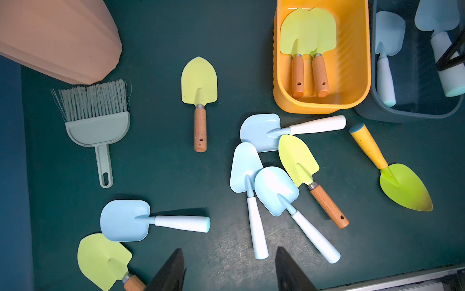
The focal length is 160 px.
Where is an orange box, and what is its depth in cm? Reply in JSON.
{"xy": [347, 60], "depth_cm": 32.1}
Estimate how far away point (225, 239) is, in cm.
31.5
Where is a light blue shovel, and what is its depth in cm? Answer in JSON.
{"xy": [276, 190], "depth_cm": 31.3}
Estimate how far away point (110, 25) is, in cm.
28.8
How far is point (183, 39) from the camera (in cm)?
34.0
